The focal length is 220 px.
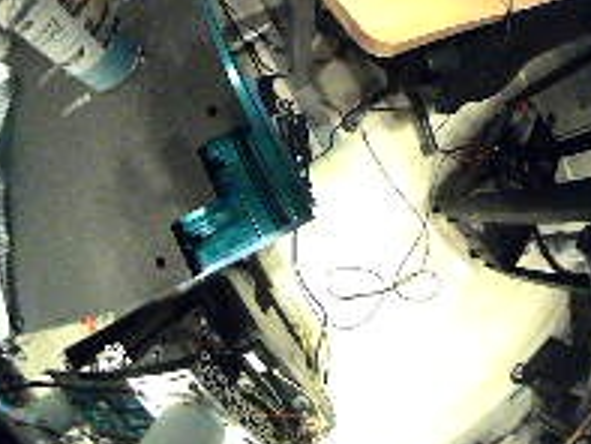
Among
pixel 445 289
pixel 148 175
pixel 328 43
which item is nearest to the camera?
pixel 148 175

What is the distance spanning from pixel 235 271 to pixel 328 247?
42.8 cm

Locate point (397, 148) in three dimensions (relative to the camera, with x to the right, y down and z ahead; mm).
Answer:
(489, -333, 973)

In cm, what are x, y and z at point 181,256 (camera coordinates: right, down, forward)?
(-9.2, 3.1, 17.9)

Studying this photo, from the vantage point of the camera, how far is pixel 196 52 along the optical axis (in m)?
0.167

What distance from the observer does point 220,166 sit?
186mm

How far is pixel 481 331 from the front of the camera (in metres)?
1.057

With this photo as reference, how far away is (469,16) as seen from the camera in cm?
16.6

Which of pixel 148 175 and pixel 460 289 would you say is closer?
pixel 148 175

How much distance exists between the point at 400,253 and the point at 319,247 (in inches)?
14.91

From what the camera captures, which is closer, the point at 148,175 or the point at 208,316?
the point at 148,175

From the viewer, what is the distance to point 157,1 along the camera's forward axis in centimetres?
16.2

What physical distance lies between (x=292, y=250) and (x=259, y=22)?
3.793 feet

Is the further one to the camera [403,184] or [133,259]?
[403,184]

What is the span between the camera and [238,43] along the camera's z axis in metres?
0.872

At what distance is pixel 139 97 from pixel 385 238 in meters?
1.026

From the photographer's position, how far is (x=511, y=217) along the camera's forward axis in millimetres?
462

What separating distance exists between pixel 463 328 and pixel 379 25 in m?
1.479

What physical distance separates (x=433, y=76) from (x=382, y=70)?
583mm

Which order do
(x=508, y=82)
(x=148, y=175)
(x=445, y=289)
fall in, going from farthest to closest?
(x=445, y=289) → (x=508, y=82) → (x=148, y=175)

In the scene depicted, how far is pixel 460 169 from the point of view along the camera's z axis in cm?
96.5

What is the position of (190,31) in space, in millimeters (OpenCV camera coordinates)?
(-116, -184, 165)

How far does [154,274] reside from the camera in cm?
18.0
